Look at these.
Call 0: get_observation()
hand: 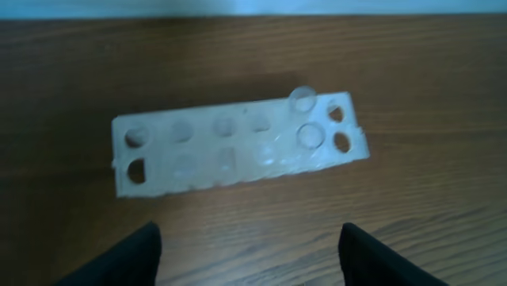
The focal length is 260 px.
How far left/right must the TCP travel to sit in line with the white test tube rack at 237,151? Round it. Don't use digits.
left one centimetre
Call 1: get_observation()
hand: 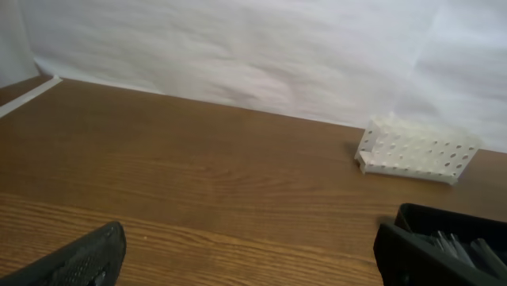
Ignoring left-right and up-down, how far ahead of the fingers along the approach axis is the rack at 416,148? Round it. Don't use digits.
thirty-three centimetres
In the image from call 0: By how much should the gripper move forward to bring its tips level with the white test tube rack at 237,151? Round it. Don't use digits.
nine centimetres
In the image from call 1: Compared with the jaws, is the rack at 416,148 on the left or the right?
right
